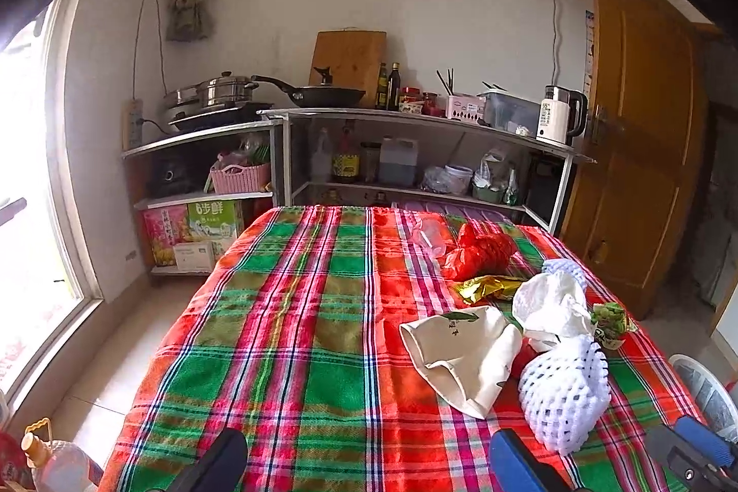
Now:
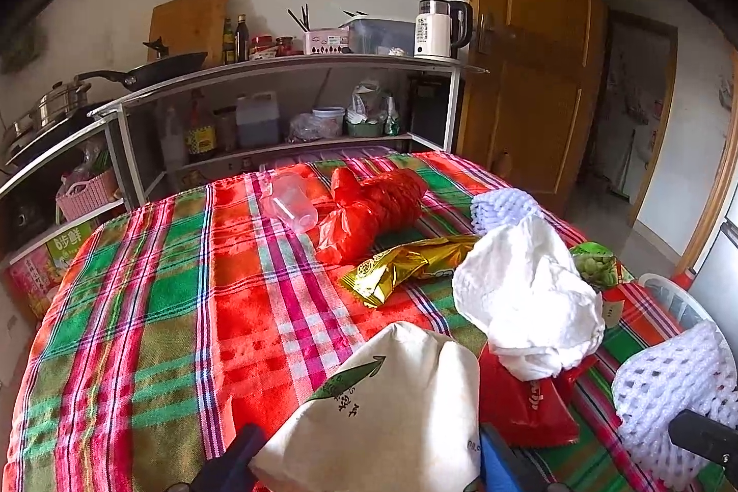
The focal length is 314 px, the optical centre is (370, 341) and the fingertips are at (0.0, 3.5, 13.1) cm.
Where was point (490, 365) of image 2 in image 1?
[522, 341]
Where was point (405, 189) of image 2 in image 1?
[501, 246]
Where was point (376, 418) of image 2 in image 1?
[465, 339]
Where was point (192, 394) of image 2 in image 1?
[361, 312]
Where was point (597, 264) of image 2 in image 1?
[609, 312]
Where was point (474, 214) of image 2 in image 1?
[542, 271]
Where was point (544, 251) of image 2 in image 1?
[569, 292]
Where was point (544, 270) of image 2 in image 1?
[564, 302]
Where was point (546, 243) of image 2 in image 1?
[571, 288]
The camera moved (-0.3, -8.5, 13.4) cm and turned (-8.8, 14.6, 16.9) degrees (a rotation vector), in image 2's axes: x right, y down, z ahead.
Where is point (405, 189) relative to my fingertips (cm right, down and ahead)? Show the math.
Match in image 1: (501, 246)
Lens distortion: too large to triangulate
Estimated depth ≈ 22.7 cm
Right of the camera ≈ 2.8 cm
Down from the camera ≈ -12.0 cm
From the fingertips = (right, down, depth) - fingertips = (2.8, -12.0, 22.7) - (0.0, 3.5, 13.1) = (2.8, -15.5, 9.6) cm
Between the fingers? no
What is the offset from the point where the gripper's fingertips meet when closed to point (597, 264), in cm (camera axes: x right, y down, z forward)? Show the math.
Match in image 1: (609, 312)
Lens distortion: too large to triangulate
Estimated depth ≈ 18.0 cm
Right of the camera ≈ 16.6 cm
Down from the camera ≈ -5.7 cm
From the fingertips = (right, down, depth) - fingertips = (16.6, -5.7, 18.0) - (0.0, 3.5, 13.1) = (16.6, -9.2, 4.9) cm
Between the fingers? no
